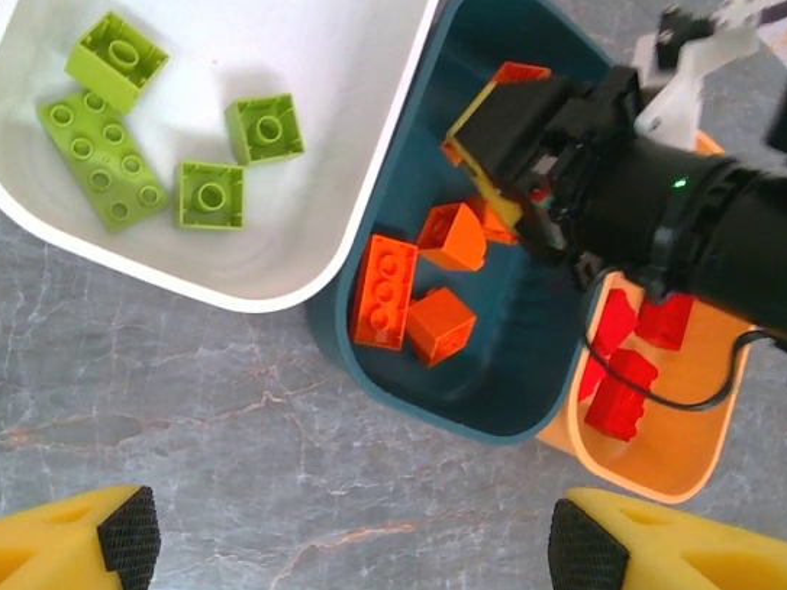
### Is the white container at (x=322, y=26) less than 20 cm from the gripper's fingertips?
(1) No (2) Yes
1

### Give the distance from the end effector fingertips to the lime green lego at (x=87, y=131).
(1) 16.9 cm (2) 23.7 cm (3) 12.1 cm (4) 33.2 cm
2

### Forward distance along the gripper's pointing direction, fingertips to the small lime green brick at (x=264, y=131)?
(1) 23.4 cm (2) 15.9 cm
1

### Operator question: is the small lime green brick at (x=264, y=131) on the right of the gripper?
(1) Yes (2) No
2

